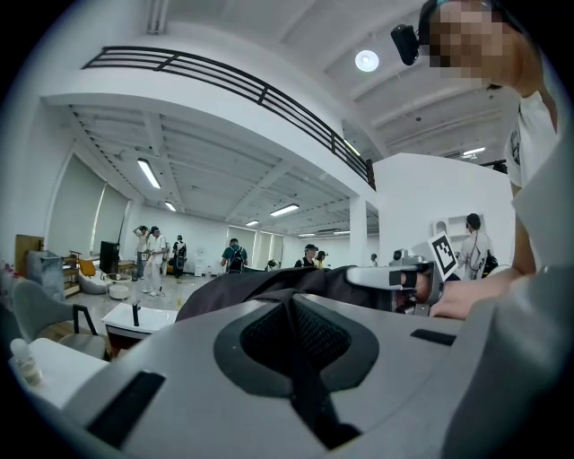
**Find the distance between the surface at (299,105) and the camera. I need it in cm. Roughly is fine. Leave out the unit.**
180

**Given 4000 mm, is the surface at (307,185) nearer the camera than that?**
yes

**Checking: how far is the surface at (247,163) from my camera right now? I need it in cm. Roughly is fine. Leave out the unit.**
206

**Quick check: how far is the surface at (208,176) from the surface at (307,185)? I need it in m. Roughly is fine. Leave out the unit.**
2.04

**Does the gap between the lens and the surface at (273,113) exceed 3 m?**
no

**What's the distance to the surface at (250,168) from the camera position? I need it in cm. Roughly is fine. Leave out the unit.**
219

